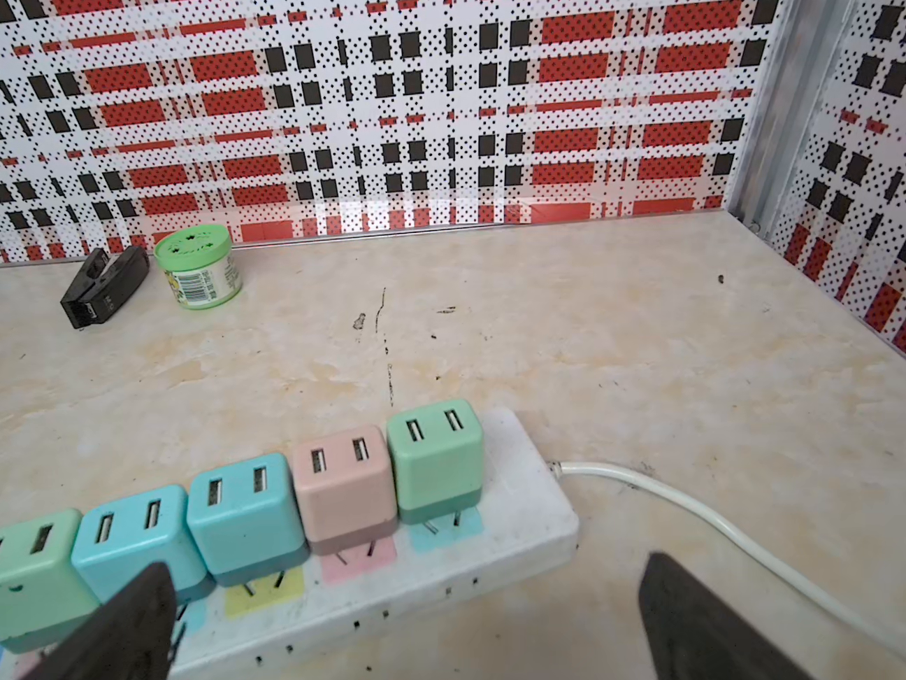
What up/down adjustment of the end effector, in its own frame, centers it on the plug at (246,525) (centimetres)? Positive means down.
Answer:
6.5
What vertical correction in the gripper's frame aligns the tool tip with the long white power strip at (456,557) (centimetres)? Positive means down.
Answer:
9.3
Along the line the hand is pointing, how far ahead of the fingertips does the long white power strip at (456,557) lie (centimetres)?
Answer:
8.0
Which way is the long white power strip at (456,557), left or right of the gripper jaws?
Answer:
right
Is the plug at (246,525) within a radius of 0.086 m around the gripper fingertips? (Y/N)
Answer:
N
